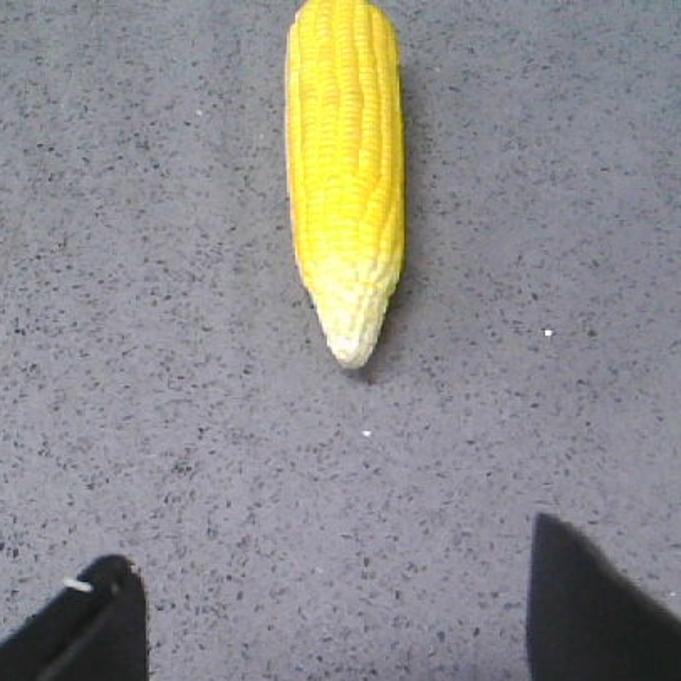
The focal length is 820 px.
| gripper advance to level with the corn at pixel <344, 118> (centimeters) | 24.4 |
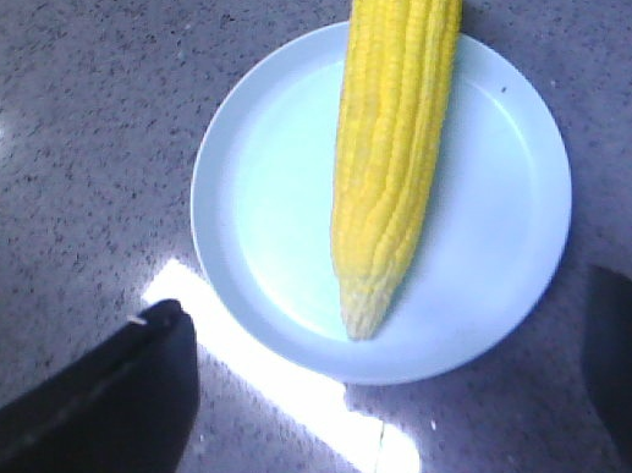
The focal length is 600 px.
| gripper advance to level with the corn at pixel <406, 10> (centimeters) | 18.2 |
